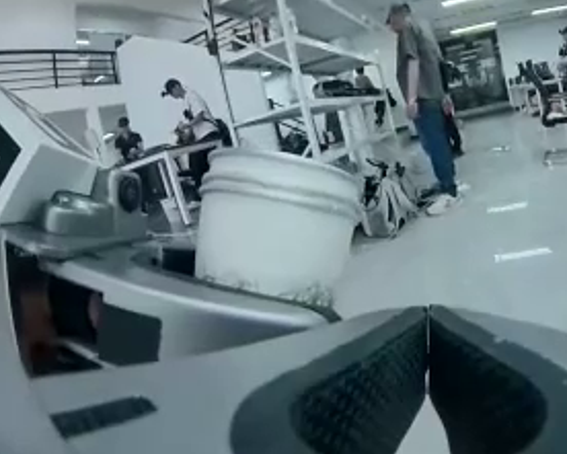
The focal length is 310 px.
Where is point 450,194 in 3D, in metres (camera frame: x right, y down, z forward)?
(1.229, -0.220, 2.106)

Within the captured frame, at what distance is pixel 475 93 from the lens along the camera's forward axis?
4262 millimetres

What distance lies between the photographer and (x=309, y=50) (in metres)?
2.092

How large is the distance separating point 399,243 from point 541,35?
4847mm

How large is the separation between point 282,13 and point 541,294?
6.783 feet

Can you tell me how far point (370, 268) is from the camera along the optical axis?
1.823 m

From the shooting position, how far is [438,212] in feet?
6.969

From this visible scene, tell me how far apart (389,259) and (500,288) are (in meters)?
0.748

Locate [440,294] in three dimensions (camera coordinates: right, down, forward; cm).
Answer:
(68.1, 33.7, 130.8)

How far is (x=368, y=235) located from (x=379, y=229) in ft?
0.428

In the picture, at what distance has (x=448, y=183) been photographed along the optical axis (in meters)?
2.089

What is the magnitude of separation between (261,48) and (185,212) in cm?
200.7

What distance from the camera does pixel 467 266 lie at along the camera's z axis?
4.568 ft

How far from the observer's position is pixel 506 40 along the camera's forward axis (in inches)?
143.25

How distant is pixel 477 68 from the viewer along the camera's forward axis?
4044 mm

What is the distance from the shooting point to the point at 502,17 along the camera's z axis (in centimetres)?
348.4

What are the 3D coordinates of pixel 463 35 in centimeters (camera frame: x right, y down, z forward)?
(272.9, -316.3, 389.3)
